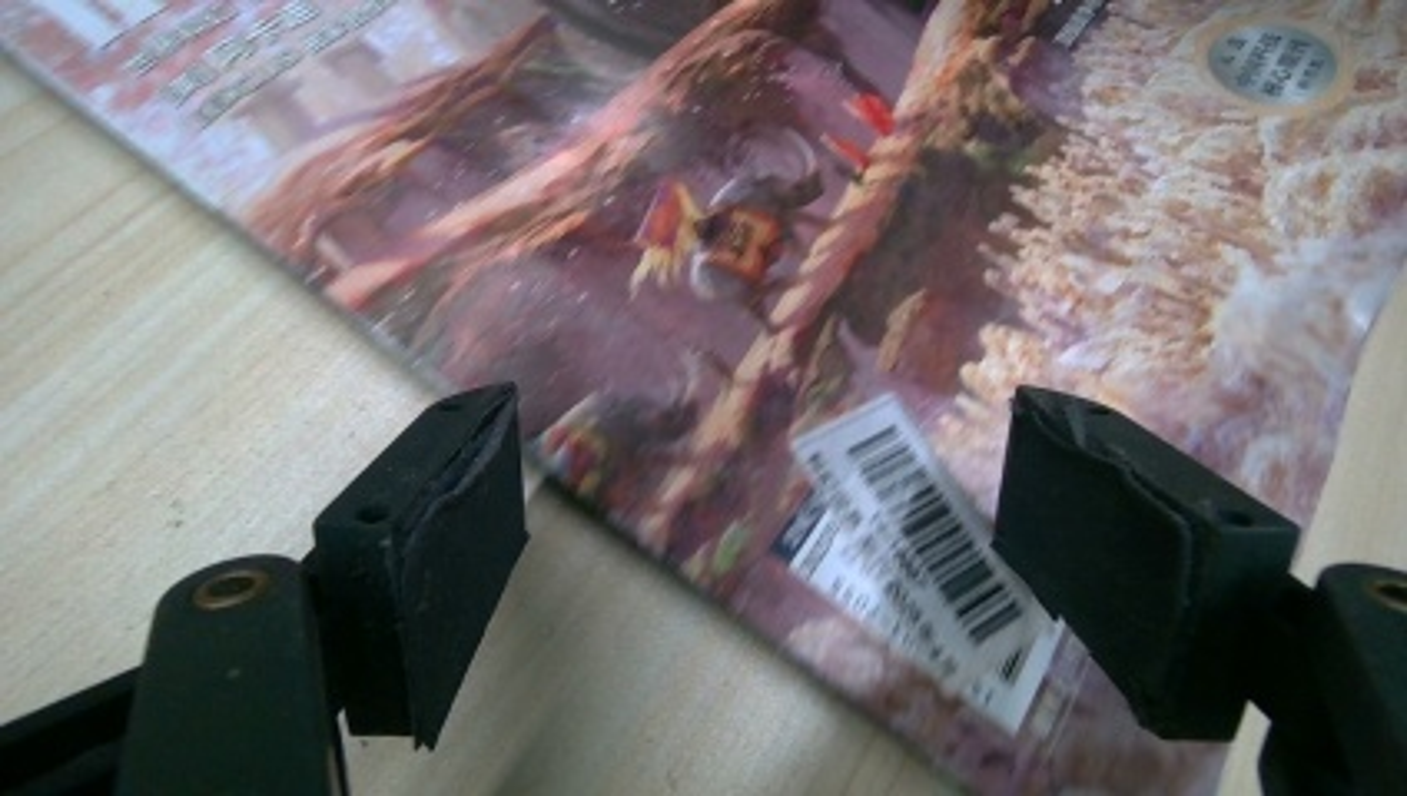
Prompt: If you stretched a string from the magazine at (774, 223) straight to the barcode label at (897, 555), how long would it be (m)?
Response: 0.058 meters

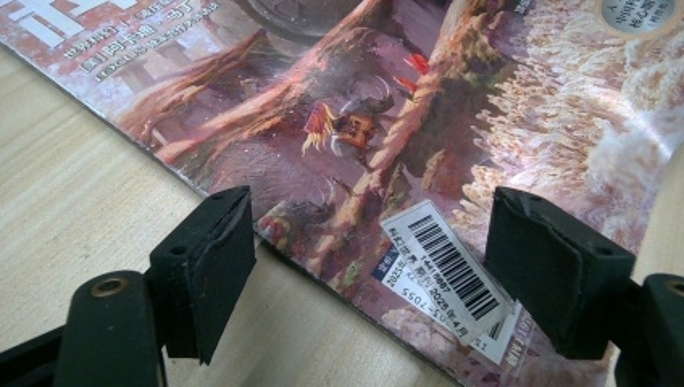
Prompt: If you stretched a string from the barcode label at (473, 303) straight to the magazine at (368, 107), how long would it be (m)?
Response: 0.074 meters

